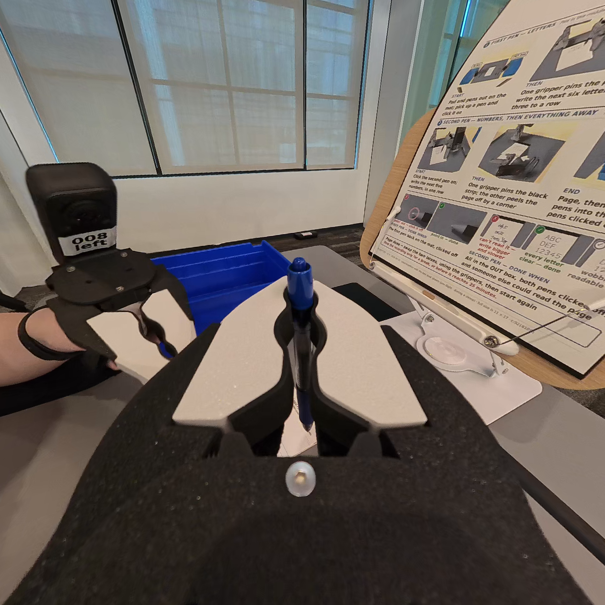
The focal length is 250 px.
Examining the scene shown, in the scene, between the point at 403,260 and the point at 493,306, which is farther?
the point at 403,260

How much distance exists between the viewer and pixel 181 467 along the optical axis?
1.97 inches

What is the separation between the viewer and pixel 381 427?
6.2cm

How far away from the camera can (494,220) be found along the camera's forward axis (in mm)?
268

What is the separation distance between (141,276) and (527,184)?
1.228ft

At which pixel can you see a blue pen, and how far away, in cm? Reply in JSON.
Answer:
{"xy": [299, 343], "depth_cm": 12.7}

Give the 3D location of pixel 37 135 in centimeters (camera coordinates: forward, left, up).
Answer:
(191.3, 199.6, 125.5)

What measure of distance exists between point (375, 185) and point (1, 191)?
3524 mm

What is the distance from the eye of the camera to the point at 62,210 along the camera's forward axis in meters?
0.168

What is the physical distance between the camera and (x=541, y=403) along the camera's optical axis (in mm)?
347

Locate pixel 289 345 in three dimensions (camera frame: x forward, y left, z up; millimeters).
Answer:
(234, 12, -40)

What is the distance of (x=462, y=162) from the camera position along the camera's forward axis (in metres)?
0.303

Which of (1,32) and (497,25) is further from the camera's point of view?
(1,32)

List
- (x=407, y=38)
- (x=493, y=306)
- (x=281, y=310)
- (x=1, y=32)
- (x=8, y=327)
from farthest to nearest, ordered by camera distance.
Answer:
(x=407, y=38) > (x=1, y=32) > (x=8, y=327) > (x=493, y=306) > (x=281, y=310)

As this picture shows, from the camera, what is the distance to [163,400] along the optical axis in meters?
0.066

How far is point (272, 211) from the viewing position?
117.60 inches

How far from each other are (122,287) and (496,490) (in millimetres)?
255

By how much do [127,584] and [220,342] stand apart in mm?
55
